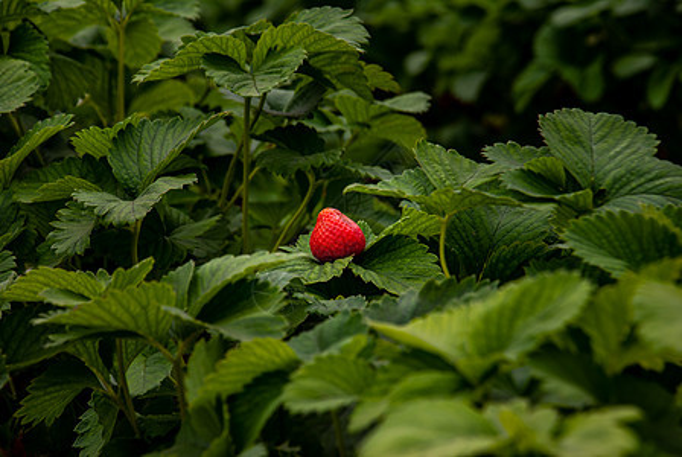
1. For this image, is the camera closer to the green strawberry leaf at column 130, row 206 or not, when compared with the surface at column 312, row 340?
No.
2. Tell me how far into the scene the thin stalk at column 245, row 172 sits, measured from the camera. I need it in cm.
69.4 centimetres.
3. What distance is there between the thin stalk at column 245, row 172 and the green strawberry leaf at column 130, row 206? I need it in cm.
10.5 centimetres.
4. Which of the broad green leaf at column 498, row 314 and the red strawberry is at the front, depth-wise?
The broad green leaf.
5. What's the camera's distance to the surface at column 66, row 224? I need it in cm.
63.0 centimetres.
